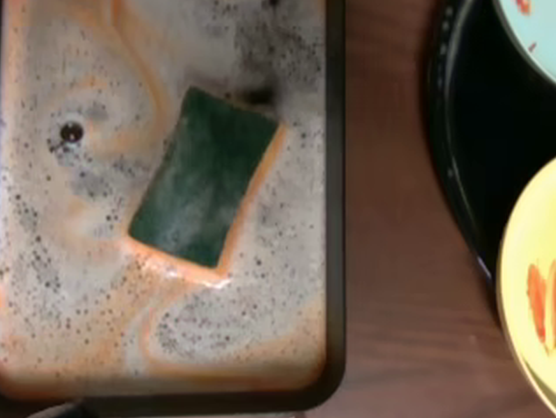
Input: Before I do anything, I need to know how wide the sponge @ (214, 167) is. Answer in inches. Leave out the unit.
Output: 1.9
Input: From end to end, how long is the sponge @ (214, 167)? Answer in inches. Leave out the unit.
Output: 3.3
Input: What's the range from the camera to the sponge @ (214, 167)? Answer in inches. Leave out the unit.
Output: 11.6
